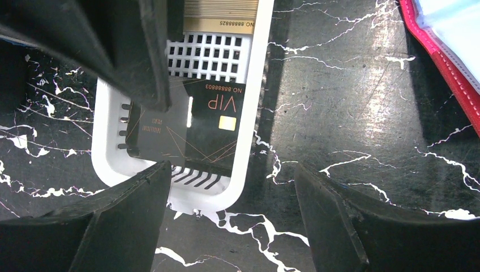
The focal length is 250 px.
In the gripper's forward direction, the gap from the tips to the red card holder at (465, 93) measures 1.3 centimetres.
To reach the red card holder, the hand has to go right.
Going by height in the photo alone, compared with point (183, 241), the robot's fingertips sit higher.
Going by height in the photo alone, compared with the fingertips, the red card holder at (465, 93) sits higher.
